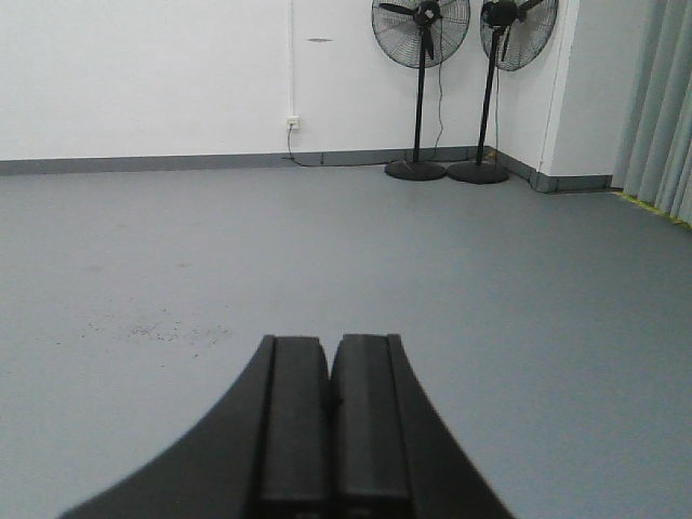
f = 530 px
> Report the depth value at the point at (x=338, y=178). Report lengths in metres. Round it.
3.4 m.
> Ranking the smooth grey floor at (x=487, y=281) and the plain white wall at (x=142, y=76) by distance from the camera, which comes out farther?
The plain white wall.
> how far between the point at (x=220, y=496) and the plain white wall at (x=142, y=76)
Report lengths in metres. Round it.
3.5 m.
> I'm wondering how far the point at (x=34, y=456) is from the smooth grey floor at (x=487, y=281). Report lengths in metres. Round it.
1.6 m.
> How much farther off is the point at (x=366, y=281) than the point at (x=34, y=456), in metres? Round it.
0.8 m.
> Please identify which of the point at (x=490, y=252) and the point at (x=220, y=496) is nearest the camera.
The point at (x=220, y=496).
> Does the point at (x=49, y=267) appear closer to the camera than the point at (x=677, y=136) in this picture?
Yes.
